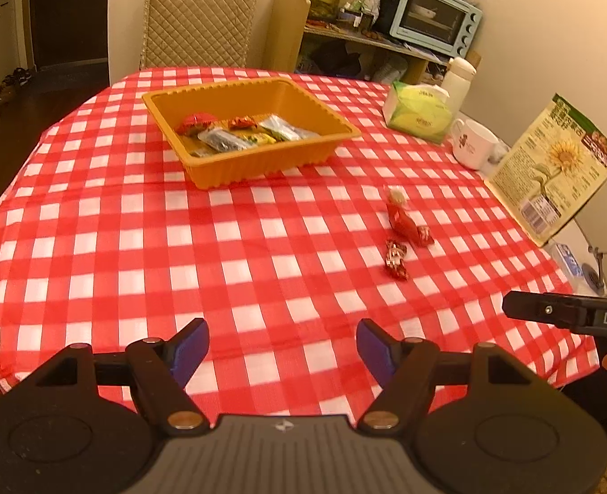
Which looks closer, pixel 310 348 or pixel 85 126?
pixel 310 348

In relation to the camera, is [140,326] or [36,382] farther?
[140,326]

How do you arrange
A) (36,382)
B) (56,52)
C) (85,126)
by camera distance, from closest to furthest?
(36,382)
(85,126)
(56,52)

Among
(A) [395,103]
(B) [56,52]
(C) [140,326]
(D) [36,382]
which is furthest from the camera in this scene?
(B) [56,52]

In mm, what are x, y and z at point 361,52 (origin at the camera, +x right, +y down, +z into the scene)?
(298, -947, 1424)

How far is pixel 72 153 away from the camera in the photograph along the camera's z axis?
0.399 meters

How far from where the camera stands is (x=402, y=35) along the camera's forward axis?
1.165 meters

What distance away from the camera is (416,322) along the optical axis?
34.4 cm

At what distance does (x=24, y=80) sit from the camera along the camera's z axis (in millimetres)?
1779

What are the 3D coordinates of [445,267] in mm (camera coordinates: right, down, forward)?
(192, 28, 423)

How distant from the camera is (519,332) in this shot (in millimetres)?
379

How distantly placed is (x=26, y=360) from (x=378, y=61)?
5.668 ft

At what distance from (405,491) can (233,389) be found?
24.5 centimetres

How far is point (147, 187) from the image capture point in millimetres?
380

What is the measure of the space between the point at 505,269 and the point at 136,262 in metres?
0.508

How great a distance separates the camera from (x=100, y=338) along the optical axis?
254 mm

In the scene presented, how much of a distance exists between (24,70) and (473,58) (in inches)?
130.73

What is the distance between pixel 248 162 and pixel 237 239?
10.2 centimetres

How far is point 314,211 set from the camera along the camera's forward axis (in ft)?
1.404

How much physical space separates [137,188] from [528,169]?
67.8 cm

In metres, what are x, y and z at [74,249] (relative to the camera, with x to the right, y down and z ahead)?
(-0.248, 0.003, 0.302)

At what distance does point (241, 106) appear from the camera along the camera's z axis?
1.744 ft
